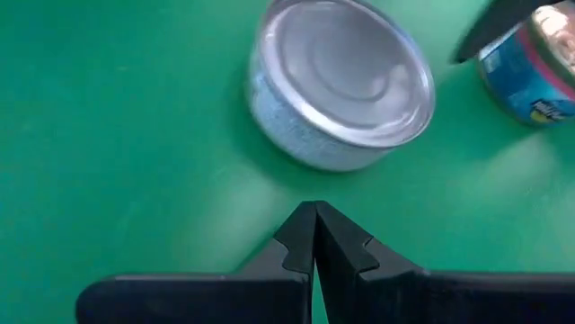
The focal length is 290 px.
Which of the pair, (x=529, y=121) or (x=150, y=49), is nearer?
(x=150, y=49)

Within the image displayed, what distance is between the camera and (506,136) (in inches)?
8.05

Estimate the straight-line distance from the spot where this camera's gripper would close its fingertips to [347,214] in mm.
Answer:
33

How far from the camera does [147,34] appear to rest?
13.8 cm

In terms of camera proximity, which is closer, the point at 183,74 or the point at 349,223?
the point at 349,223

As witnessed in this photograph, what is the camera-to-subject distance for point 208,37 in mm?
150

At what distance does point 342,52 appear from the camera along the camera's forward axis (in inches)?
4.73

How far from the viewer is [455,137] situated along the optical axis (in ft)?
0.607

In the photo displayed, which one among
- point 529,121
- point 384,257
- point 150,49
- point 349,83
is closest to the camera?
point 384,257

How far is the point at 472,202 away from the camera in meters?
0.168

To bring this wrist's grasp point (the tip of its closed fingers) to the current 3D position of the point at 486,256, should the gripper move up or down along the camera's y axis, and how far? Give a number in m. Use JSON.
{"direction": "down", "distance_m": 0.030}

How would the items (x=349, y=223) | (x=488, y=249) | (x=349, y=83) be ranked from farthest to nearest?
(x=488, y=249) → (x=349, y=83) → (x=349, y=223)

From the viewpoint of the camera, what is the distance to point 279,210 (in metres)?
0.127

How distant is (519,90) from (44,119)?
26.3cm

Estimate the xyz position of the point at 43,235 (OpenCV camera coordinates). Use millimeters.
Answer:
(-82, 23, 96)

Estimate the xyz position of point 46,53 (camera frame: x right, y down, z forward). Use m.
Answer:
(-0.101, -0.046, 0.119)

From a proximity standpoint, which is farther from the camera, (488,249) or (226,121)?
(488,249)

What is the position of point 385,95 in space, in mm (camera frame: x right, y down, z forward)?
(39, -28, 118)

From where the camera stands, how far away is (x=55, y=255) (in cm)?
9.5

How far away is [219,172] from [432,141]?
5.07 inches

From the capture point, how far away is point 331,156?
0.381 ft

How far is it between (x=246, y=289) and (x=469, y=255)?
0.159 metres

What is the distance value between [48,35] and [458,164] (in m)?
0.219

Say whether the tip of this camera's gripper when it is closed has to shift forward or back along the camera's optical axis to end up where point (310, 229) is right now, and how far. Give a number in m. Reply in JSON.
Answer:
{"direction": "back", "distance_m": 0.031}

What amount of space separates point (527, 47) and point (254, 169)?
19.0 cm

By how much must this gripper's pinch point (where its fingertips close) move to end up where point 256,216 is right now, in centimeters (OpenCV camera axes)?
(-2.4, 0.2, 1.3)

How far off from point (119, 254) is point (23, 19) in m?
0.108
